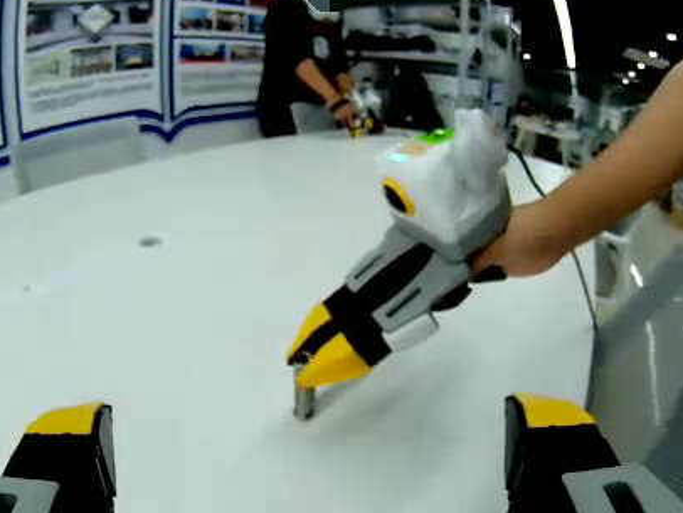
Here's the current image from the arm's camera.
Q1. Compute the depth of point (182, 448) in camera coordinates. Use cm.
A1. 21.9 cm

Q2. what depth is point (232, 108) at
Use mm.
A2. 2392 mm

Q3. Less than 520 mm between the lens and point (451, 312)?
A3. yes

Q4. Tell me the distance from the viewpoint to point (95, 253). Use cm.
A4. 45.2 cm

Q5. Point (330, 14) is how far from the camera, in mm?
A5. 1358 mm

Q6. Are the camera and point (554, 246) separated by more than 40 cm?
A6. no

